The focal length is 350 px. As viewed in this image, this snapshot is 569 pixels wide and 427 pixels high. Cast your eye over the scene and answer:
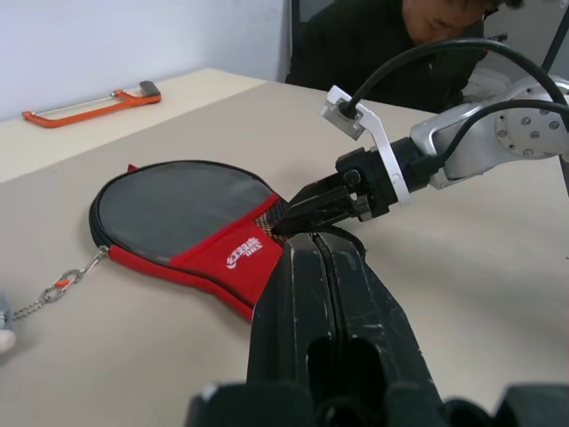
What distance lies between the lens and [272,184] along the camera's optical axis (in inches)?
16.63

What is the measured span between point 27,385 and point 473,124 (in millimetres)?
347

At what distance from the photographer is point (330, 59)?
886 millimetres

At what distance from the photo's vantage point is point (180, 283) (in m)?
0.281

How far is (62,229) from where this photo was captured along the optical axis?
0.330 metres

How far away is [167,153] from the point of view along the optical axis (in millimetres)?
484

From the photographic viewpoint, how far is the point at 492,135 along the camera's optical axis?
0.269m

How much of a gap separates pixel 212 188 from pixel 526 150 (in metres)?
0.291

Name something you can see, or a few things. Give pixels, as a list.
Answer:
- chain (62, 285)
- person (400, 45)

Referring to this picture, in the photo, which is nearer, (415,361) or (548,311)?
(415,361)

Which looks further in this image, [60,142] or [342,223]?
[60,142]

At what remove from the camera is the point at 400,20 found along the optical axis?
793mm

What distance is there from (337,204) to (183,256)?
0.451ft

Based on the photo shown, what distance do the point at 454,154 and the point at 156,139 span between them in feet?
1.360

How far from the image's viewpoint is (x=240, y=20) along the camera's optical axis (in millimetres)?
1005

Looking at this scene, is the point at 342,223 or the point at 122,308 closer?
the point at 122,308

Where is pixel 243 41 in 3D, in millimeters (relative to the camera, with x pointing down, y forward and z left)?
(-516, 1041, 121)

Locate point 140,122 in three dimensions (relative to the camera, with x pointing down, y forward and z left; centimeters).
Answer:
(-15.4, 58.4, 23.8)
